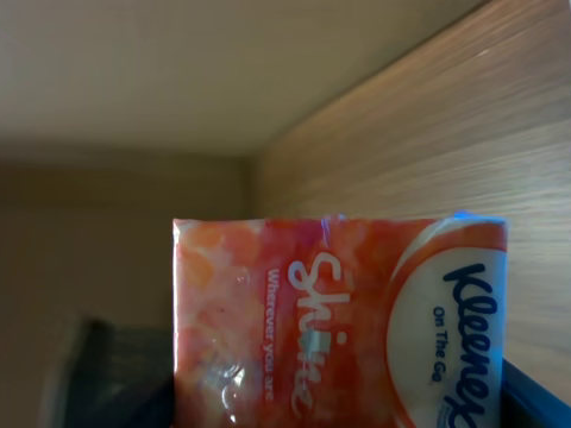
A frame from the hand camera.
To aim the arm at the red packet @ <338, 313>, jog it 1 mm right and 25 mm up.
